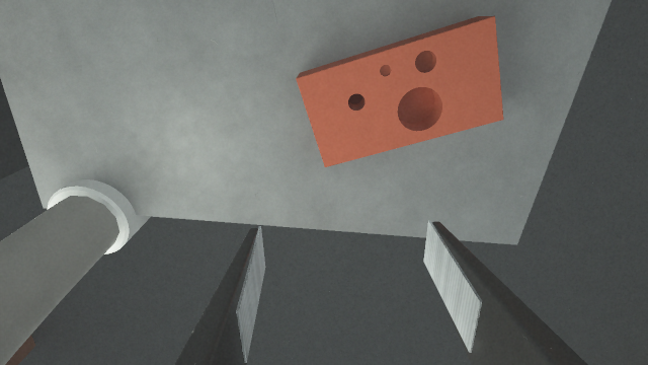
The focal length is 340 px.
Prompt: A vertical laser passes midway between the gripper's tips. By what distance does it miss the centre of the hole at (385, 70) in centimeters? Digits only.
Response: 5.2

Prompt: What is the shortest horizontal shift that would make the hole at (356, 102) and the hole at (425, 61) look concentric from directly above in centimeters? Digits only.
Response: 6.5

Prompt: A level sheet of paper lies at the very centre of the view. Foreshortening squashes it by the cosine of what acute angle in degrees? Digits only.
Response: 26

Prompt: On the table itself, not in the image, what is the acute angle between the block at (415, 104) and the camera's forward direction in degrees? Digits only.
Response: 69

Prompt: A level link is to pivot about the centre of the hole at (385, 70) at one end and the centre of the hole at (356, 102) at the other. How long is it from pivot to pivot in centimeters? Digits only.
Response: 3.5

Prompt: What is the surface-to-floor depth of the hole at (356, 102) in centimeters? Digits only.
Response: 2.6

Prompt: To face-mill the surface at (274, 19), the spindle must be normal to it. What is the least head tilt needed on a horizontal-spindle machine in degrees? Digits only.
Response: 90

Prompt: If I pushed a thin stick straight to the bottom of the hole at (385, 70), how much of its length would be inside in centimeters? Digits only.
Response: 0.4

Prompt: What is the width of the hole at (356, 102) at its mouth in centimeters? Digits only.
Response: 1.5

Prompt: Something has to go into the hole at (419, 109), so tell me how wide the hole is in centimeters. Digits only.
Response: 3.9

